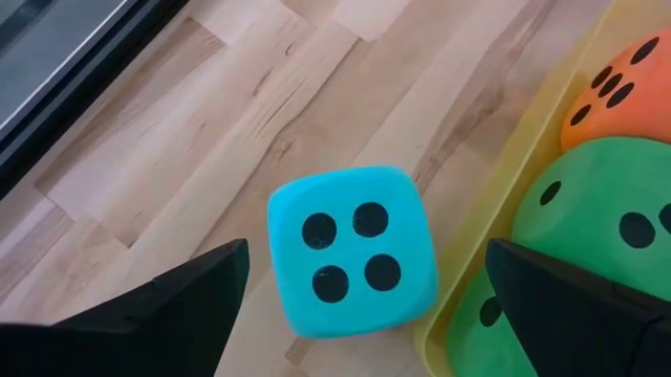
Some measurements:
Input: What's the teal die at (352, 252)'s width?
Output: 7.7 cm
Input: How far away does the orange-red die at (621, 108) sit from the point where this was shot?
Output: 19.5 cm
